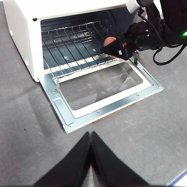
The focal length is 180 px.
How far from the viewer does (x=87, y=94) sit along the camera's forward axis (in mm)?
478

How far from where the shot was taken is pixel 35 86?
18.09 inches

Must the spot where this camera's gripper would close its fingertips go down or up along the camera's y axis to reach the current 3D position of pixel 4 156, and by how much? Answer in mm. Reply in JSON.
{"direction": "down", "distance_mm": 94}

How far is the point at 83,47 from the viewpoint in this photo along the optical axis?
1.772 ft

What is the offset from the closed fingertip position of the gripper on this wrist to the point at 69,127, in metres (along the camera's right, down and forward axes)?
(-0.049, 0.042, 0.247)

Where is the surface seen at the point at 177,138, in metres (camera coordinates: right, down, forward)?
(0.209, 0.113, 0.448)

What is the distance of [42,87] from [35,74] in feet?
0.117

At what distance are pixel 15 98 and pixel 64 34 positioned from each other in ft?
0.829

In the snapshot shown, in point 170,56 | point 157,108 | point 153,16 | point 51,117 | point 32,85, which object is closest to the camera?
point 153,16

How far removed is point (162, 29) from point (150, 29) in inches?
1.11

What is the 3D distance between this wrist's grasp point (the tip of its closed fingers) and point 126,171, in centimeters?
5.4

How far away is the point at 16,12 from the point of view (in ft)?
1.158

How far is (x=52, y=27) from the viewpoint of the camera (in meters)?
0.541

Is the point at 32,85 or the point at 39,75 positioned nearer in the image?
the point at 39,75

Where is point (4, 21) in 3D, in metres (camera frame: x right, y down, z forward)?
(-0.298, -0.239, 0.591)

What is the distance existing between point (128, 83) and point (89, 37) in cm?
19.6

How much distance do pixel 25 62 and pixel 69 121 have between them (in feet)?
0.632

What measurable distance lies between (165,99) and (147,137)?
148 mm

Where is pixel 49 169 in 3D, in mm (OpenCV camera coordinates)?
(-88, 151, 351)

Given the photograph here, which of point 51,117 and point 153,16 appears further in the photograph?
point 51,117

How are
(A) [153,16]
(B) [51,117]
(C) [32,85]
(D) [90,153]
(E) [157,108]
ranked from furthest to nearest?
(E) [157,108] → (C) [32,85] → (B) [51,117] → (A) [153,16] → (D) [90,153]

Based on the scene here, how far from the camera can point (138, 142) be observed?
0.421 m

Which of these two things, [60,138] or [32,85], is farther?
[32,85]

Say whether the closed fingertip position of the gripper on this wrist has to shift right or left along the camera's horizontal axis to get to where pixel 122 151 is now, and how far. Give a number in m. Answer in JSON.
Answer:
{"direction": "right", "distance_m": 0.066}

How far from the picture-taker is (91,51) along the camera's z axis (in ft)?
1.762

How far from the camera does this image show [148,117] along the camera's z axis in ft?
1.543

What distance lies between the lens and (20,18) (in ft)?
1.107
